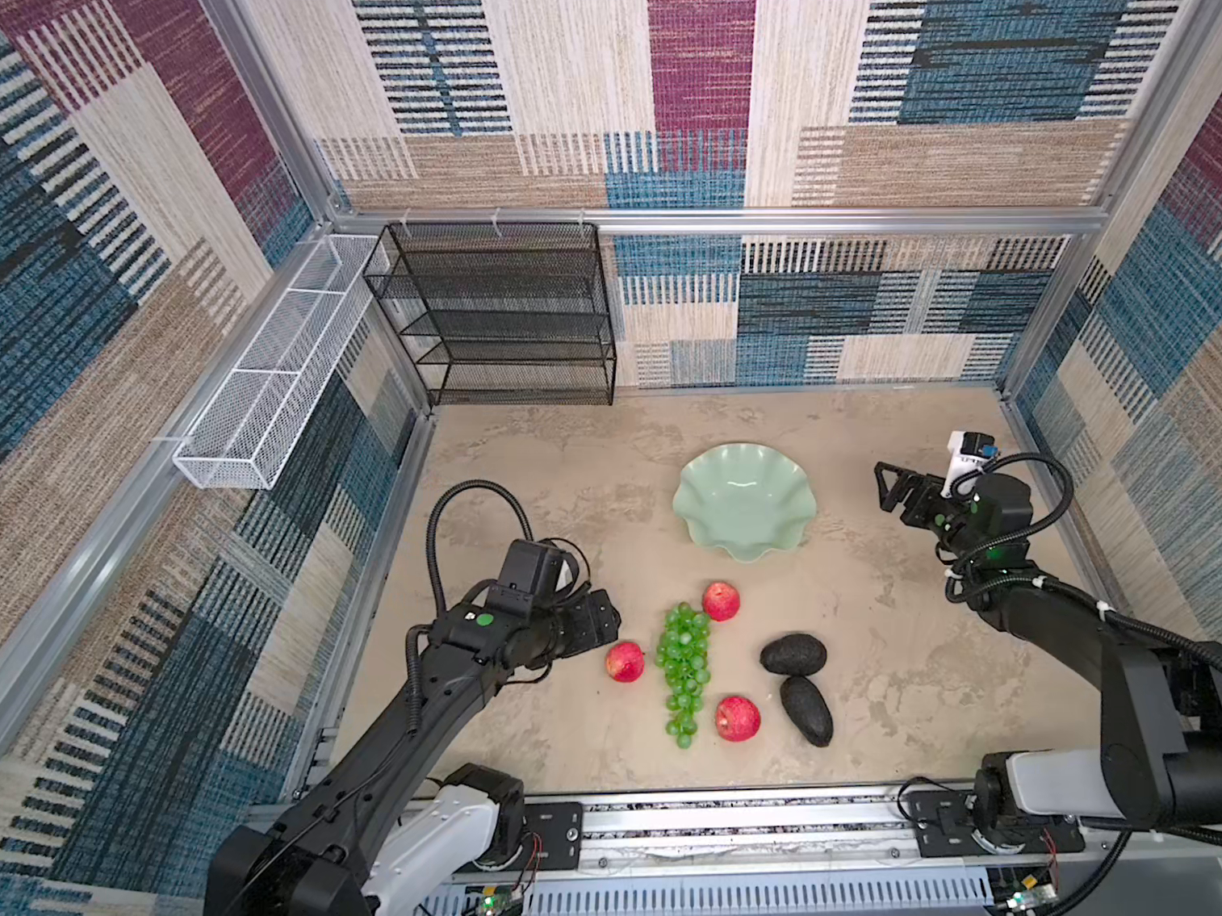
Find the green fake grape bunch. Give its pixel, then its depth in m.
(684, 651), 0.851 m
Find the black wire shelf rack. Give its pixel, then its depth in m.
(487, 314), 1.129 m
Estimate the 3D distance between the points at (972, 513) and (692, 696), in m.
0.434
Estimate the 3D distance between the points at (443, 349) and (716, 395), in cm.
52.8
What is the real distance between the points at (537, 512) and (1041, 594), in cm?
76.1
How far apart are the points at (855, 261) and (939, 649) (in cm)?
64.7
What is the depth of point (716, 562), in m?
0.947
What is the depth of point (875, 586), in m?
0.964
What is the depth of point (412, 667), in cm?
51.3
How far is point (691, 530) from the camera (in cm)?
95.2
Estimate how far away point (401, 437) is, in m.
1.199
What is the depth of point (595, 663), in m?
0.879
